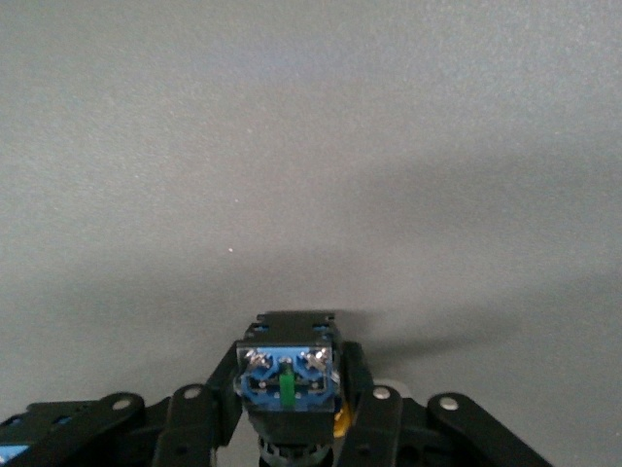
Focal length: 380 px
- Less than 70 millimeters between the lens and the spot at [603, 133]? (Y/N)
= N
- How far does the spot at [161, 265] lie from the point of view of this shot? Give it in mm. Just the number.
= 158
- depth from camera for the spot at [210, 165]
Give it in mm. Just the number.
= 149
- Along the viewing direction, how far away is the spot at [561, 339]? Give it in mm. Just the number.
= 151
